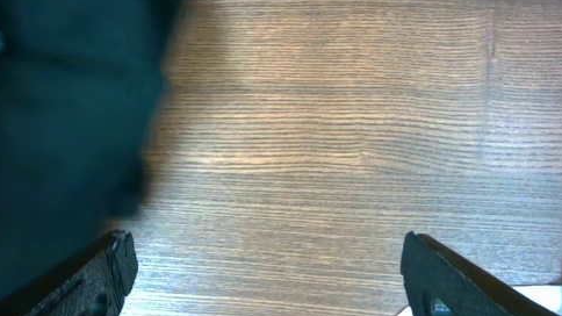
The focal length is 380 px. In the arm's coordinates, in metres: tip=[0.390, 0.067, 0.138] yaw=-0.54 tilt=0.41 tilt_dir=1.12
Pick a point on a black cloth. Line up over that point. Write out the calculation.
Black cloth: pixel (24, 126)
Where the gripper would land: (277, 162)
Error right in the picture ≈ -0.169 m
Error up in the picture ≈ 0.021 m
Picture right, in the arm's axes = (cos(yaw), sin(yaw)) = (cos(-0.54), sin(-0.54)) = (0.858, -0.514)
Picture up, in the arm's axes = (-sin(yaw), cos(yaw)) = (0.514, 0.858)
Move = error right * picture right + error up * picture up = -0.169 * (0.858, -0.514) + 0.021 * (0.514, 0.858) = (-0.134, 0.105) m
New position = tip + move = (0.390, 0.067) + (-0.134, 0.105) = (0.256, 0.172) m
Distance to move = sqrt((-0.134)^2 + 0.105^2) = 0.170 m
Lined up already (within 0.02 m)? 0.170 >= 0.02, so no
